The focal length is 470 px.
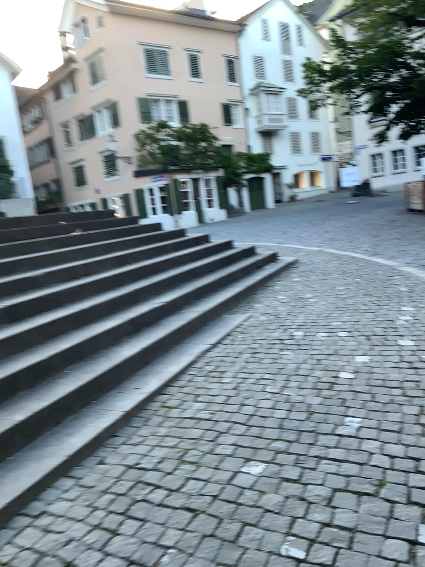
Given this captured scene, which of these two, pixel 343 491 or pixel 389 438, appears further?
pixel 389 438

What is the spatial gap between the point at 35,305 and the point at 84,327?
1.70ft

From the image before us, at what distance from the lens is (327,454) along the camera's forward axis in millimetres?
2268

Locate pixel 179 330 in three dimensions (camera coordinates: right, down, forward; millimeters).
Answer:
(-298, 488, 4371)

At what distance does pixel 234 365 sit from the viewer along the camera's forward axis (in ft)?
11.7

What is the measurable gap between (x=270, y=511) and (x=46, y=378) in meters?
1.81

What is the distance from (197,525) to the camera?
1.87 meters

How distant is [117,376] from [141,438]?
0.80 meters

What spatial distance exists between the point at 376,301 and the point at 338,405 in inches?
92.1

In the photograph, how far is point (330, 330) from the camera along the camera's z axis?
4.16 m

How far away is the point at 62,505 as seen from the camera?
2096 millimetres

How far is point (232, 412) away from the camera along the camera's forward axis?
9.28 ft

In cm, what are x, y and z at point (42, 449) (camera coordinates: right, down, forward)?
(-90, 91, 249)

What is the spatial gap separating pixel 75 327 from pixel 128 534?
218 cm

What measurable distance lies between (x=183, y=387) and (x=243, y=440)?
2.81 ft

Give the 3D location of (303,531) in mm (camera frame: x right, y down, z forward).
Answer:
(347, 960, 1781)

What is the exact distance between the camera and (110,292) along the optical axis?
185 inches

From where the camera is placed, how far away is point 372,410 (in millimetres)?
2660

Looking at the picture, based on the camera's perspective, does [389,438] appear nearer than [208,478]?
No

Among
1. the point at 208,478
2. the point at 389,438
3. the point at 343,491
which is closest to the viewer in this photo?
the point at 343,491

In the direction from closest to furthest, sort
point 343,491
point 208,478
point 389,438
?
point 343,491, point 208,478, point 389,438

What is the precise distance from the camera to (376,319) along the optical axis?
428 cm
